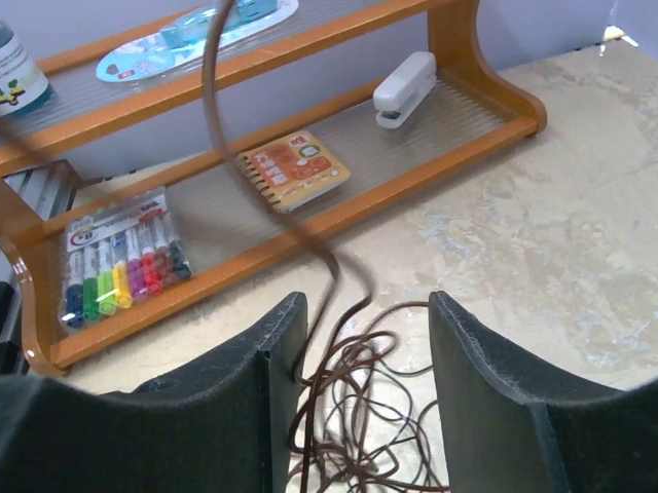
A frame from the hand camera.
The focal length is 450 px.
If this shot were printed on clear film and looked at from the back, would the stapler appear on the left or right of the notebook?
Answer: left
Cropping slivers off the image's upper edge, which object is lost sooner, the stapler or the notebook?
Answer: the stapler
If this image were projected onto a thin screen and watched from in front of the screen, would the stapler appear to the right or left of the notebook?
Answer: right
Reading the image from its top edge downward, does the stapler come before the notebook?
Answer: yes
